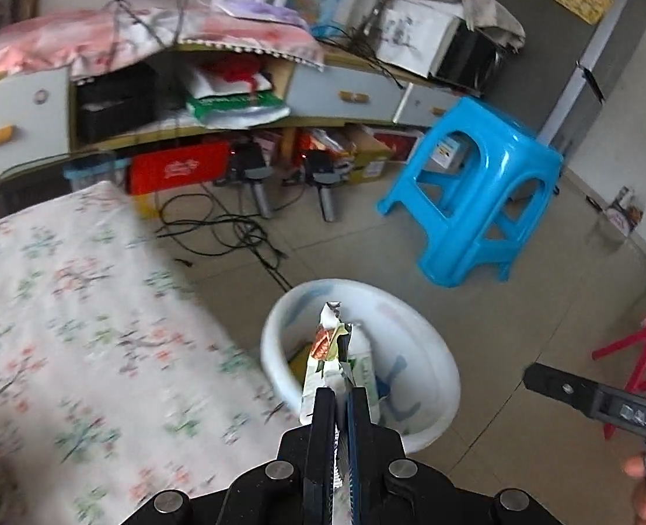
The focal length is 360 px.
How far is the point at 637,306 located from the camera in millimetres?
1442

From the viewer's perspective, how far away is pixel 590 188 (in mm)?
2806

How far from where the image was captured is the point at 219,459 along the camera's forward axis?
0.192m

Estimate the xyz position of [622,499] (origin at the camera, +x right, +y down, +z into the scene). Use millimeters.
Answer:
(832, 624, 553)

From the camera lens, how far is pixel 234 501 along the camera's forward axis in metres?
0.060

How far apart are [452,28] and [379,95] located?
0.363 metres

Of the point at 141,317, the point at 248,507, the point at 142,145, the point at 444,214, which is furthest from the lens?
the point at 444,214

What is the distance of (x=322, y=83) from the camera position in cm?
90.5

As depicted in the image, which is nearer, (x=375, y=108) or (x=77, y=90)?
(x=77, y=90)

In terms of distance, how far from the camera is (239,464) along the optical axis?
194mm

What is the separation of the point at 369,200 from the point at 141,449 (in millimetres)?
1049

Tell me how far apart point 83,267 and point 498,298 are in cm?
103.9

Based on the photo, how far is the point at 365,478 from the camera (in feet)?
0.228

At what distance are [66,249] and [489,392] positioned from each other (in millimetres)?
823

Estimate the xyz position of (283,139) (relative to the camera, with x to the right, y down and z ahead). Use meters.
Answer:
(-0.116, -0.361, 1.002)

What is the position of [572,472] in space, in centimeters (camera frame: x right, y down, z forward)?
(60.9, 49.2, 59.9)

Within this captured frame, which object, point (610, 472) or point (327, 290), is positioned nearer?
point (327, 290)

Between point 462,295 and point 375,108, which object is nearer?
point 462,295

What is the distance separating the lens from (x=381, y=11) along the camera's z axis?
1080 millimetres

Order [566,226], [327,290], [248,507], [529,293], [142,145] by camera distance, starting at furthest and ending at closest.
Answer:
[566,226]
[529,293]
[142,145]
[327,290]
[248,507]

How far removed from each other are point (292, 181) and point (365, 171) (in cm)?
30.0

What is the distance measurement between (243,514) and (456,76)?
1443mm

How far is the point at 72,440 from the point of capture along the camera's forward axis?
0.166 metres
